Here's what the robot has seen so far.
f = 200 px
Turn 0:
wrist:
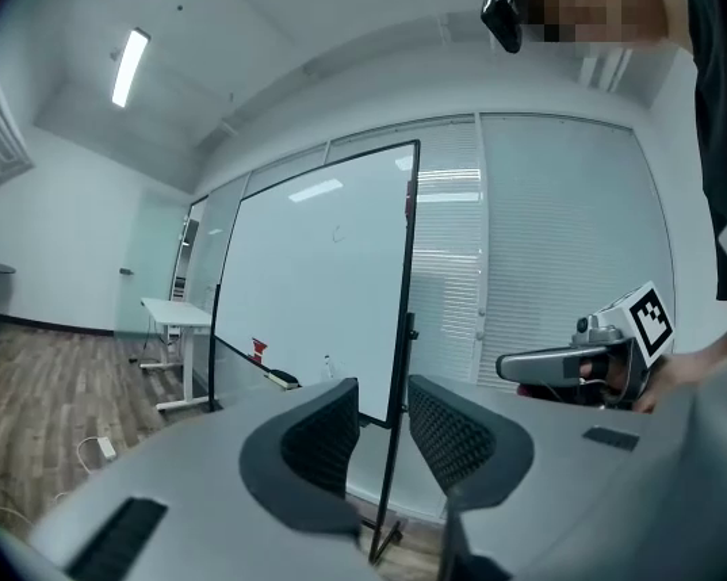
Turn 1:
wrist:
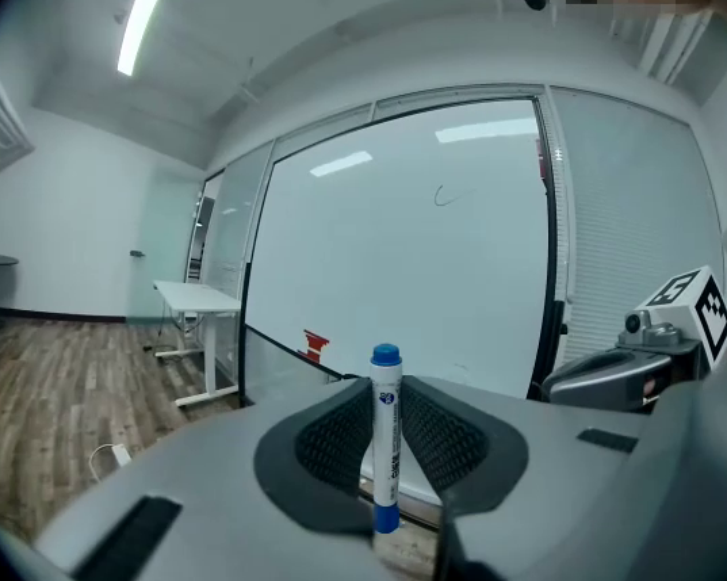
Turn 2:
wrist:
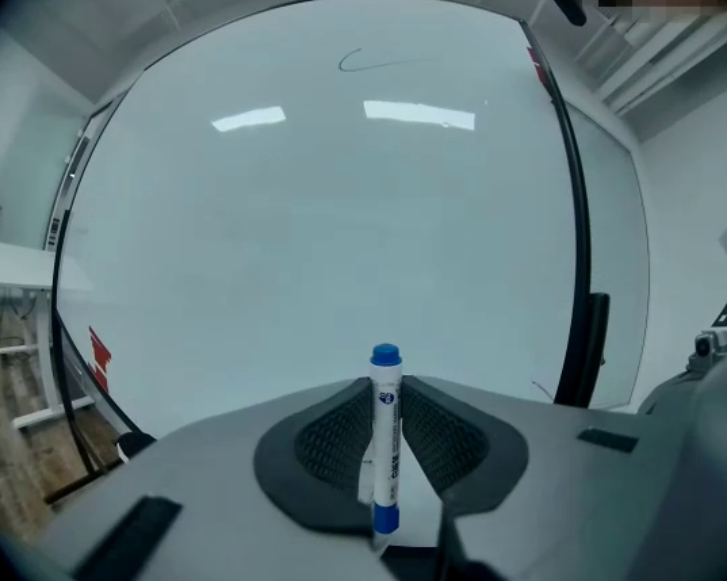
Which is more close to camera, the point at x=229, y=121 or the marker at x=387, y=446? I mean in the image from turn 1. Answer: the marker at x=387, y=446
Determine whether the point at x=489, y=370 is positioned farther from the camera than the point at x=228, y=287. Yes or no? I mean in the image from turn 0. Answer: no
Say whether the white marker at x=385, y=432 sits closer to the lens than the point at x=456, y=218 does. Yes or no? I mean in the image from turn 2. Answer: yes
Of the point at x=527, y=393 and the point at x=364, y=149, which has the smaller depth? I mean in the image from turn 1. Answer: the point at x=527, y=393
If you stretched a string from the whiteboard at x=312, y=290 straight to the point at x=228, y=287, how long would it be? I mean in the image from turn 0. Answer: 71.5 cm
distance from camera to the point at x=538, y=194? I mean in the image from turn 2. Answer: 14.2 cm
